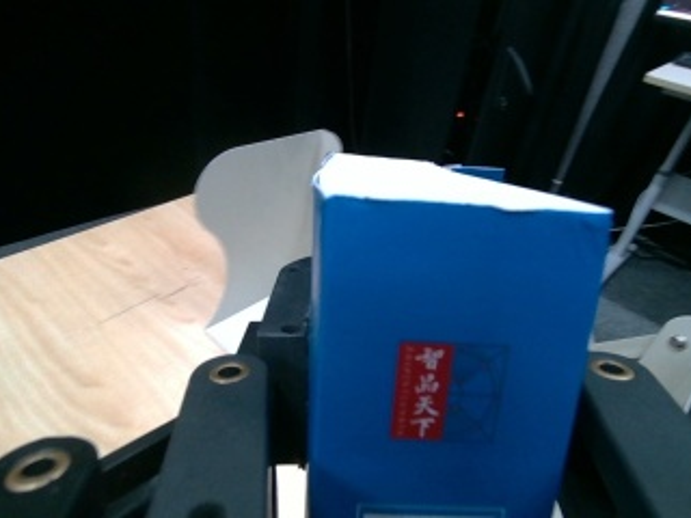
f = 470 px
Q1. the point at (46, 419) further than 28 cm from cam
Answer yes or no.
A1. yes

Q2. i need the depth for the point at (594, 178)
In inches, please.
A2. It's about 74.6 in away.

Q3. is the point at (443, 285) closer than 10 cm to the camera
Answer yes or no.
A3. yes

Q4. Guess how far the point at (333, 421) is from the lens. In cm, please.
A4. Roughly 6.5 cm from the viewpoint.

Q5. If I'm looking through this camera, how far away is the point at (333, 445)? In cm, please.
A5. Depth: 6.5 cm.

